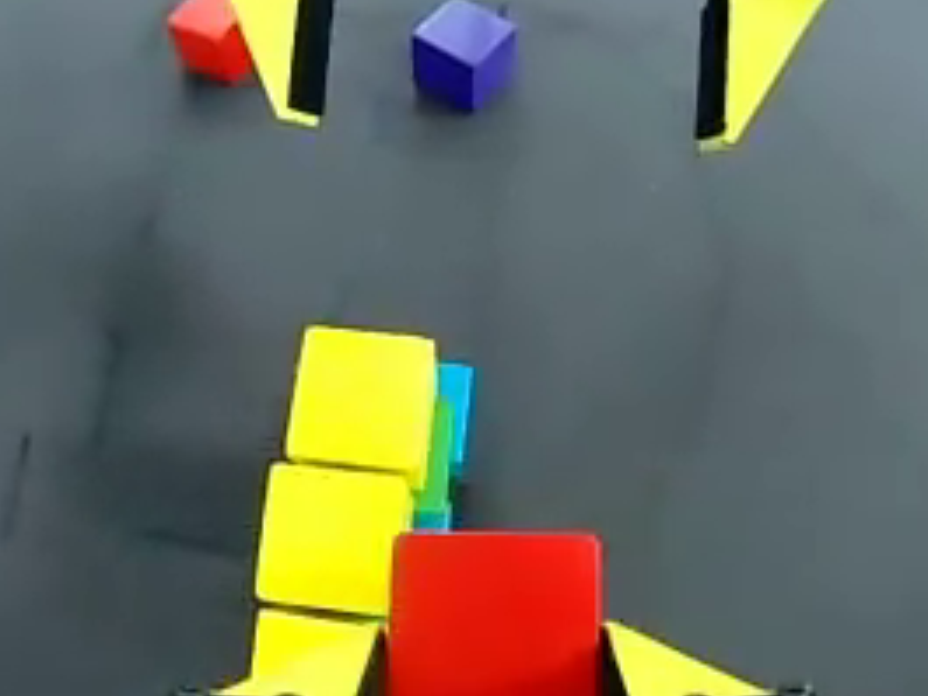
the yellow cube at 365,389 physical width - 0.032 m
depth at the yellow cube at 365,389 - 0.163 m
